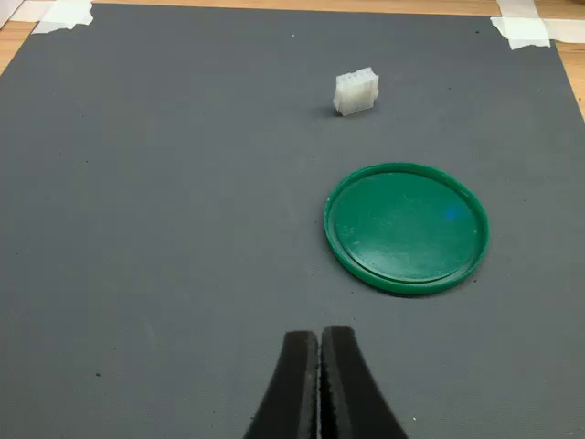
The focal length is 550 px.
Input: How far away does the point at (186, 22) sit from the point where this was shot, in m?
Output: 0.436
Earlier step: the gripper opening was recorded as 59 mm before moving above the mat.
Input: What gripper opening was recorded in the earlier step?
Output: 59 mm
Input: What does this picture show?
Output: A dark grey mat taped to a wooden surface, with a round green lid-like disc and a small white block on it, and dark gripper fingers at the bottom edge.
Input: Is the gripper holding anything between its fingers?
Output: No, it's empty.
